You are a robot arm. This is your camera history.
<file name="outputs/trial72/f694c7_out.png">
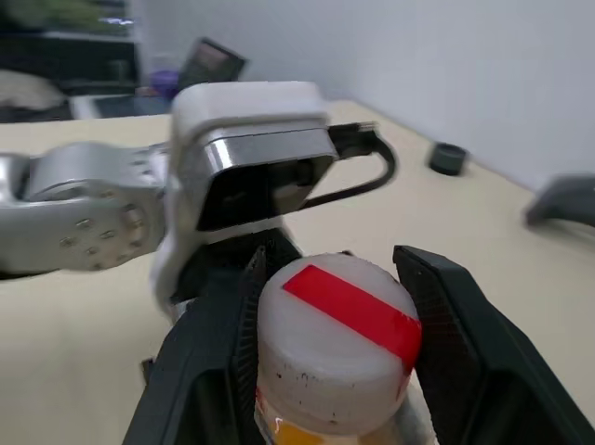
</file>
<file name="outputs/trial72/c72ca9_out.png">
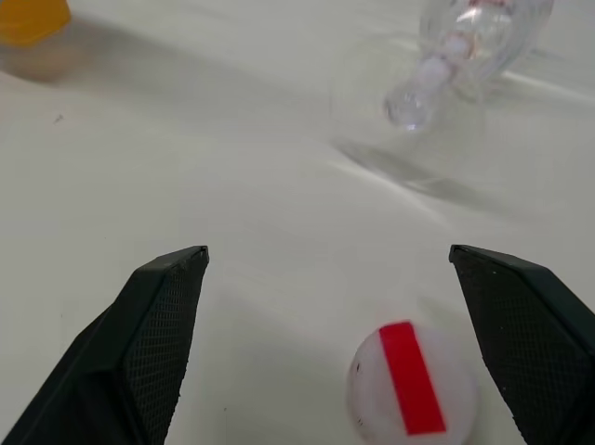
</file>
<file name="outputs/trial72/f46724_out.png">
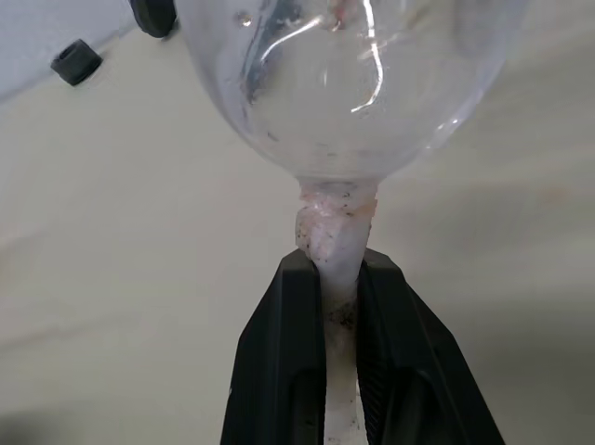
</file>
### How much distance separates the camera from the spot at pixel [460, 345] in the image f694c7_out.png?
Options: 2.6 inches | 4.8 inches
2.6 inches

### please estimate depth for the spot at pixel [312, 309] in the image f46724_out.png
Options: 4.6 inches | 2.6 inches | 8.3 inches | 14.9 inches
2.6 inches

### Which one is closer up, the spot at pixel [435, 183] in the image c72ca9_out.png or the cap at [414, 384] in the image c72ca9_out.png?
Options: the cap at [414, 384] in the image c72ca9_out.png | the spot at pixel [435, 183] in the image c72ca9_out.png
the cap at [414, 384] in the image c72ca9_out.png

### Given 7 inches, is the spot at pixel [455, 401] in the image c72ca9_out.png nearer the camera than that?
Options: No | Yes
Yes

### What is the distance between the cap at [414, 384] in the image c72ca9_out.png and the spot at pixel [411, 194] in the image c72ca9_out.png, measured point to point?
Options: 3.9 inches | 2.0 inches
3.9 inches

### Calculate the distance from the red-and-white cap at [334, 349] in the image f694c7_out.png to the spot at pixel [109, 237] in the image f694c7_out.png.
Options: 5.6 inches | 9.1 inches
5.6 inches

